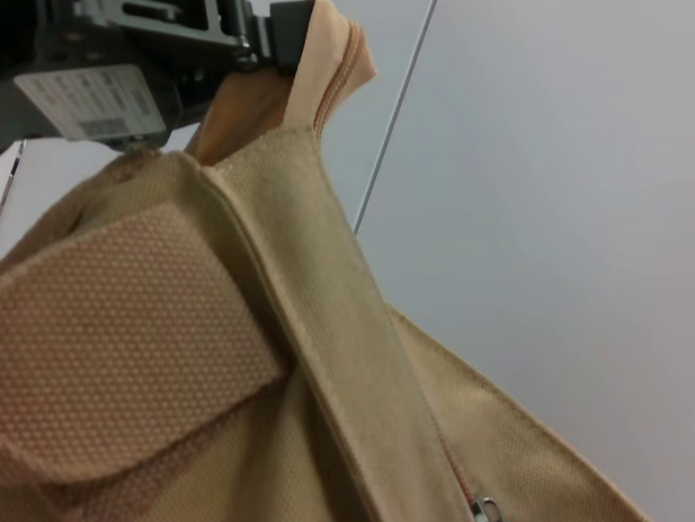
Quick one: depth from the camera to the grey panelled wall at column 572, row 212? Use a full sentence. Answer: Relative to the camera, the grey panelled wall at column 572, row 212 sits at a depth of 42.9 centimetres.
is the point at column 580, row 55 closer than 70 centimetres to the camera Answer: yep
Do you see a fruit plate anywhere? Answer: nope
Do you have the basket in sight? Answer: nope
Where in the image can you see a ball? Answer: I don't see a ball.
